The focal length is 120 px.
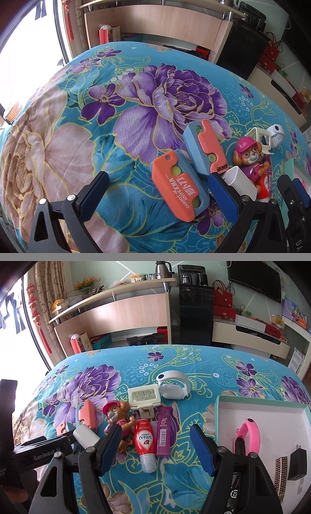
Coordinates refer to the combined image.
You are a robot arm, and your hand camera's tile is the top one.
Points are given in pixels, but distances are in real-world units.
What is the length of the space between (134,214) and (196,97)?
0.190 m

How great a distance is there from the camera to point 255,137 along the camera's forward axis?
0.456 feet

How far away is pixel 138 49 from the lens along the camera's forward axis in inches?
10.06

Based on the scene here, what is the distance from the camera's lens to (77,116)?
14.1cm

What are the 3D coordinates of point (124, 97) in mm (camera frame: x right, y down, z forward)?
(-50, -59, 165)

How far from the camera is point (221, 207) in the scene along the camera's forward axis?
76 millimetres

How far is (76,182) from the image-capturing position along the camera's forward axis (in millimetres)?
104

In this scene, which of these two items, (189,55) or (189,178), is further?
(189,55)

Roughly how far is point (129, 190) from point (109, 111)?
0.346 feet

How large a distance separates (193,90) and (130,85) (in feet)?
0.353

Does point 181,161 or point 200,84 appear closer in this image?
point 181,161

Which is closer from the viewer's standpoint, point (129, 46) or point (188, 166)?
point (188, 166)

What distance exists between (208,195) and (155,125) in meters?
0.103

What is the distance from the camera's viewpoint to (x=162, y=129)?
149 mm

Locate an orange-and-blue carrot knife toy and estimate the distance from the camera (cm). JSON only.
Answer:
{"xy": [179, 186], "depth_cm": 10.0}

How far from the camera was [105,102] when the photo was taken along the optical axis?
15.6 cm

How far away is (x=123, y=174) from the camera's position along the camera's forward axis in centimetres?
11.7

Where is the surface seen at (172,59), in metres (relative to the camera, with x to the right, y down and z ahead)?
(0.034, -0.183, 0.240)
